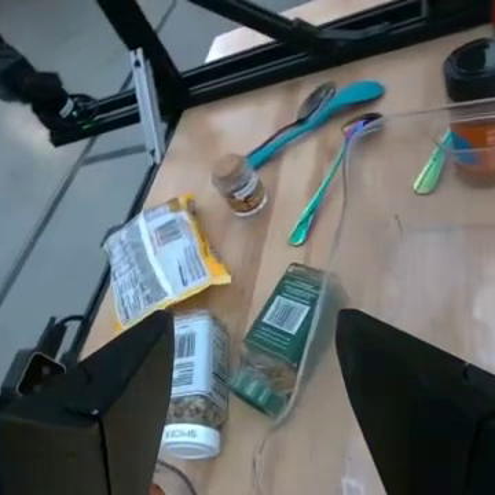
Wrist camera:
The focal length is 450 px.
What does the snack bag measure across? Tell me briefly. Roughly 106 mm.
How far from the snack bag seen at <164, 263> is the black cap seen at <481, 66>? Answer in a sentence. I get 290 mm.
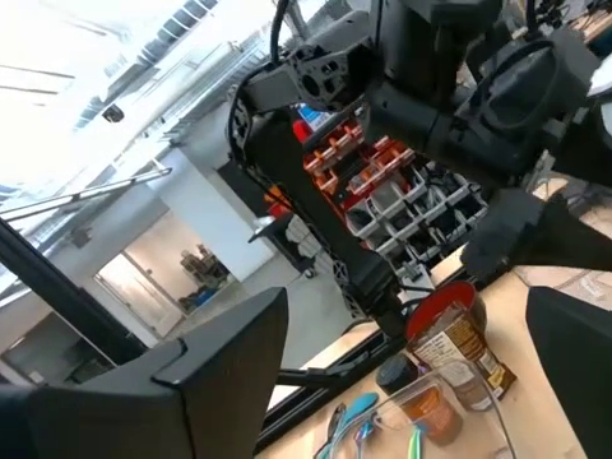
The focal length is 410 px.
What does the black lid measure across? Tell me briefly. Roughly 42 mm.
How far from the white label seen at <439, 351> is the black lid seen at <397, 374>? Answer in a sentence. I get 51 mm.
